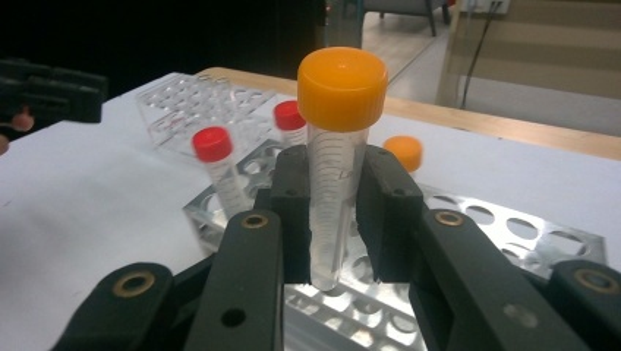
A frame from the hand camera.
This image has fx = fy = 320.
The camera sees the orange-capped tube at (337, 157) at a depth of 0.07 m.
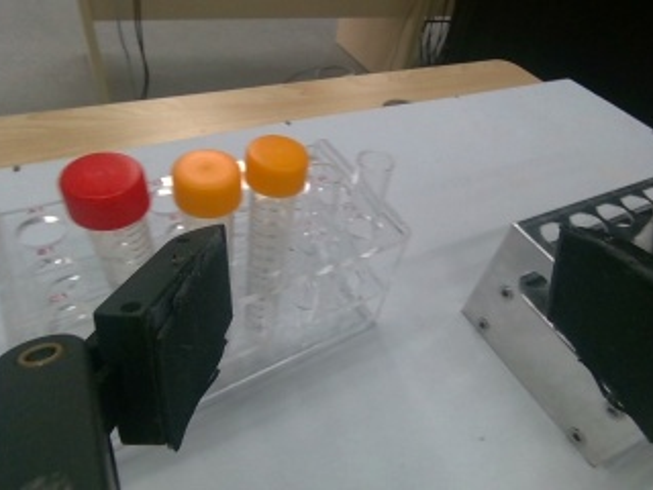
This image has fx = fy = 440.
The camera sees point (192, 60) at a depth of 1.94 m.
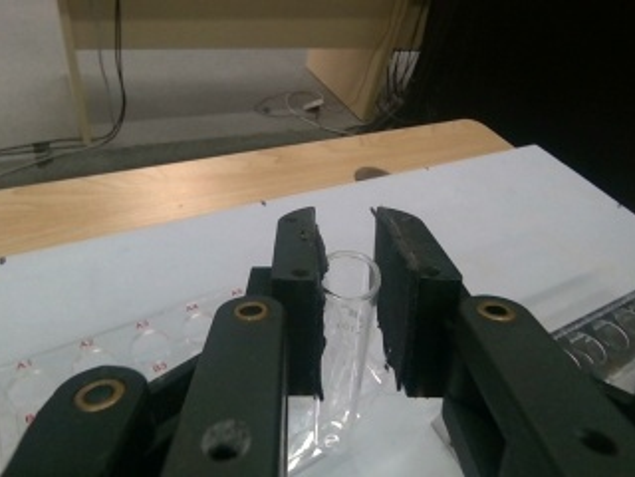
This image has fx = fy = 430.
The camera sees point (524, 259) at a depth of 0.40 m.
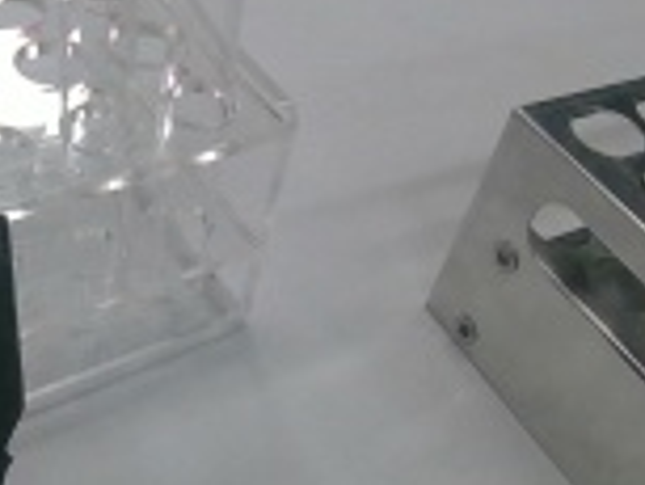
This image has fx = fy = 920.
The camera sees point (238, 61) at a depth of 0.21 m.
